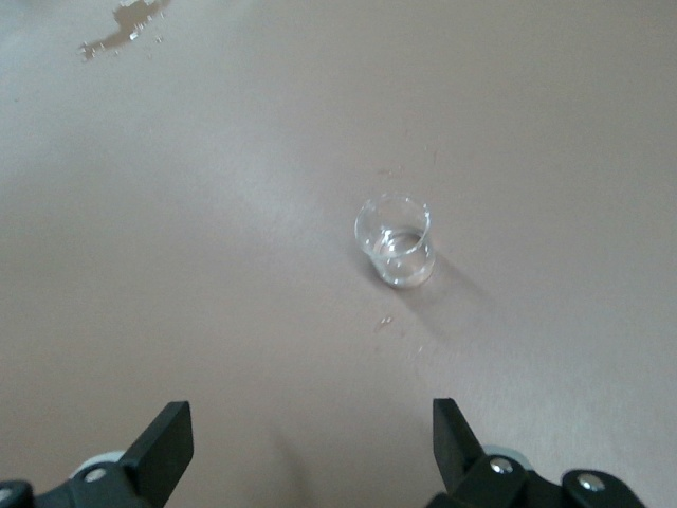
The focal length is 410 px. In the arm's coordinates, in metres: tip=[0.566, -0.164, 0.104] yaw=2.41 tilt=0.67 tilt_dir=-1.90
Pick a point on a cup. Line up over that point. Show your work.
Cup: pixel (394, 221)
Where the gripper would land: (378, 429)
Error right in the image ≈ 0.024 m
Error up in the image ≈ 0.150 m
Image right, in the arm's axes = (cos(yaw), sin(yaw)) = (cos(2.41), sin(2.41)) = (-0.744, 0.668)
Image up, in the arm's axes = (-sin(yaw), cos(yaw)) = (-0.668, -0.744)
Move = error right × image right + error up × image up = 0.024 × (-0.744, 0.668) + 0.150 × (-0.668, -0.744) = (-0.118, -0.096) m
Goal = tip + move = (0.566, -0.164) + (-0.118, -0.096) = (0.448, -0.260) m
Length of the move = √((-0.118)² + (-0.096)²) = 0.152 m
Already lined up (within 0.02 m)? 0.152 ≥ 0.02, so no
